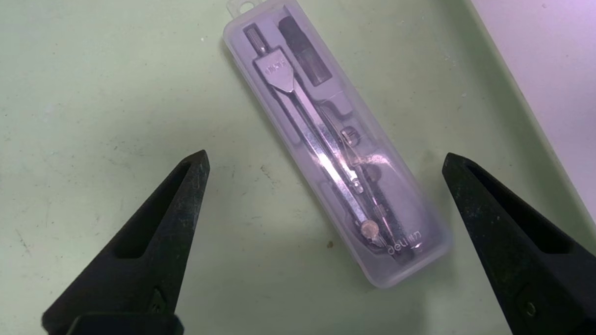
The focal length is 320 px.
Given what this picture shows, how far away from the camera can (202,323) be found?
0.424 feet

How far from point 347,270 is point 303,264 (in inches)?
0.71

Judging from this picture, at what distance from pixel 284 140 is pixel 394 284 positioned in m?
0.071

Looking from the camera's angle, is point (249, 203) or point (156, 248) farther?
point (249, 203)

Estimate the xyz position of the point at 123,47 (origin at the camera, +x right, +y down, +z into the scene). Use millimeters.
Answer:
(-85, -58, 154)

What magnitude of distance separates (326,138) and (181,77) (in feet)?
0.251

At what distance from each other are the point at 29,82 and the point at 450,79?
200 millimetres

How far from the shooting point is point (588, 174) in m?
0.132

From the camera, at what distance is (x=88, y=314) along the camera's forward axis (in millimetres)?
59

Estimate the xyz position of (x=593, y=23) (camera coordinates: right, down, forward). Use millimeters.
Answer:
(137, -66, 144)

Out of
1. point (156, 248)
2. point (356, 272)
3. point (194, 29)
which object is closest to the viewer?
point (156, 248)

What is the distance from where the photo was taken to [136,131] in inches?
5.75

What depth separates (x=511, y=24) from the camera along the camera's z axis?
5.78 inches

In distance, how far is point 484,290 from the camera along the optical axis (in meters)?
0.125

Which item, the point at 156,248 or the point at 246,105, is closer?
the point at 156,248

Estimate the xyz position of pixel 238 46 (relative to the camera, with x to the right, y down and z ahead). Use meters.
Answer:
(-0.025, -0.052, 0.135)

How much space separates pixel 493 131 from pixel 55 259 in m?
0.199

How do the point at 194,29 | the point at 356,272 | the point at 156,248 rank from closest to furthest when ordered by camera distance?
1. the point at 156,248
2. the point at 356,272
3. the point at 194,29

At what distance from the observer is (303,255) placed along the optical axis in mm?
132

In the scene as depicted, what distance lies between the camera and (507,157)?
0.134 metres

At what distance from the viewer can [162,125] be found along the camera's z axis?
0.146 metres

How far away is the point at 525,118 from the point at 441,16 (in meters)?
0.060

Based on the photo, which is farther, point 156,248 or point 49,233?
point 49,233
